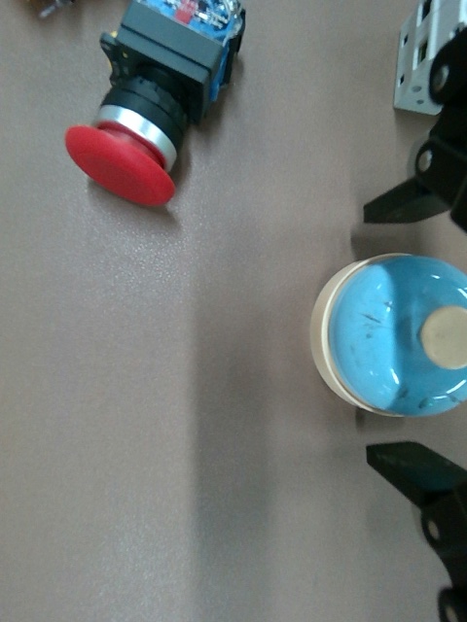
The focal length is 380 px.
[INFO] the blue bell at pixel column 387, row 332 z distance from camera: 12 centimetres
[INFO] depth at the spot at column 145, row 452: 14 centimetres
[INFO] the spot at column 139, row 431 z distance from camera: 14 centimetres
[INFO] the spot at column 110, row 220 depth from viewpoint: 14 centimetres
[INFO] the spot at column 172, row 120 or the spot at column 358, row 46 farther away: The spot at column 358, row 46
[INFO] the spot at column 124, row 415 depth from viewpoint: 14 centimetres
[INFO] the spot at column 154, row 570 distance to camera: 14 centimetres
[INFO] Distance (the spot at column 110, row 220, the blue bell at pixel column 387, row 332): 11 centimetres
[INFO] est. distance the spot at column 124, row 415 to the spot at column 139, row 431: 1 centimetre
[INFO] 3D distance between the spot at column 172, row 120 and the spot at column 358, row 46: 10 centimetres
